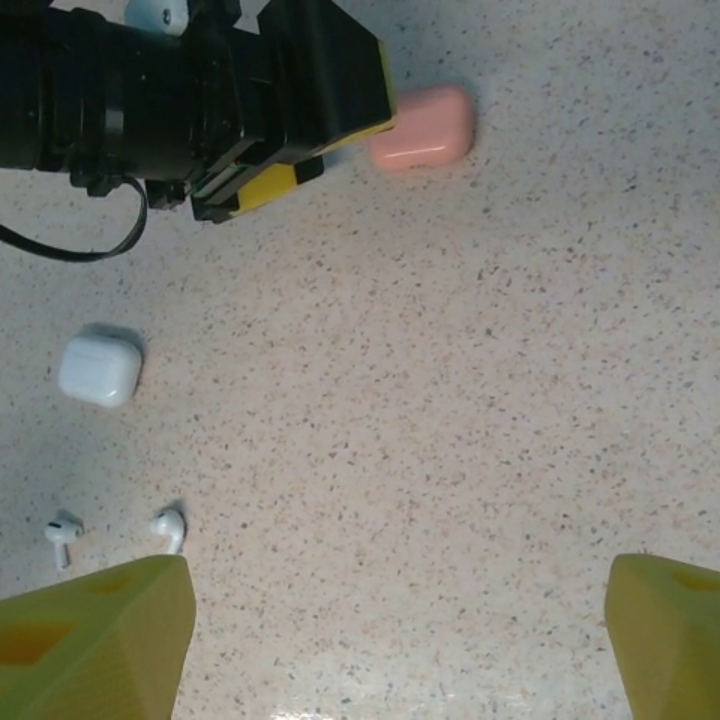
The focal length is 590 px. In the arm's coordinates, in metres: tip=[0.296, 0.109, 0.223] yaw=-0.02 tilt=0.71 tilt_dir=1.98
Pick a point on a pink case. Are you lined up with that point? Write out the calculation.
Pink case: at (432, 134)
Spot straight below the gripper: (541, 508)
Error right in the picture ≈ -0.044 m
Error up in the picture ≈ 0.197 m
Picture right, in the arm's axes = (cos(yaw), sin(yaw)) = (cos(-0.02), sin(-0.02)) = (1.000, -0.020)
Picture up, in the arm's axes = (-sin(yaw), cos(yaw)) = (0.020, 1.000)
Move = error right × picture right + error up × picture up = -0.044 × (1.000, -0.020) + 0.197 × (0.020, 1.000) = (-0.040, 0.198) m
Target = tip + move = (0.296, 0.109) + (-0.040, 0.198) = (0.256, 0.307) m
Length of the move = √((-0.040)² + 0.198²) = 0.202 m
Lined up (within 0.02 m)? 0.202 ≥ 0.02, so no
